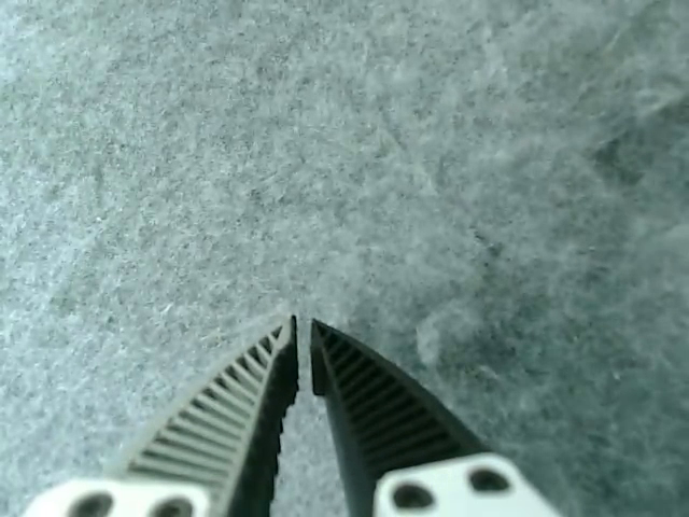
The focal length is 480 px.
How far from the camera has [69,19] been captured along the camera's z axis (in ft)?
0.689

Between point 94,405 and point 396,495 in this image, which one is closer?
point 396,495

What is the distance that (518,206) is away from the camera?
147mm

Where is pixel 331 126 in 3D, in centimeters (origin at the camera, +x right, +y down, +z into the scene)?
(-0.4, -4.7, 16.8)

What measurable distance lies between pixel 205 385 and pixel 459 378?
0.242ft

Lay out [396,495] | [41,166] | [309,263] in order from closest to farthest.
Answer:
[396,495]
[309,263]
[41,166]

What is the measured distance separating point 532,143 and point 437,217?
1.44 inches

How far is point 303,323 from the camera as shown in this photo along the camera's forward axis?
6.08 inches

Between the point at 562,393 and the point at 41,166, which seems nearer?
the point at 562,393

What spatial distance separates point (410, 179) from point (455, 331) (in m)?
0.050

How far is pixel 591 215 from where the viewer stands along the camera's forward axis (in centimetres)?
14.2

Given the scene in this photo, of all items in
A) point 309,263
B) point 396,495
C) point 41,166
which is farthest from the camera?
point 41,166

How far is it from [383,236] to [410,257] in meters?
0.011

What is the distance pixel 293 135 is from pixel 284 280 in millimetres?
52

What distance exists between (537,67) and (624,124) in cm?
3.2

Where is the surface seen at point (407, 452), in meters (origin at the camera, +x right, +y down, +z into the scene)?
(0.011, 0.033, 0.084)

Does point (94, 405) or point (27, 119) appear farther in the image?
point (27, 119)

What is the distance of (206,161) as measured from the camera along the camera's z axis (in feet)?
0.580

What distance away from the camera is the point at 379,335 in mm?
148

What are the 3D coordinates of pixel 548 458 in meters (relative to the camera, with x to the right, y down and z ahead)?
(0.055, 0.053, 0.131)

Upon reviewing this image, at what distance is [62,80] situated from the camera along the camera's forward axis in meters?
0.202

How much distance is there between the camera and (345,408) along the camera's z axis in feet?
0.316

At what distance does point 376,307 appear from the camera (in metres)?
0.150
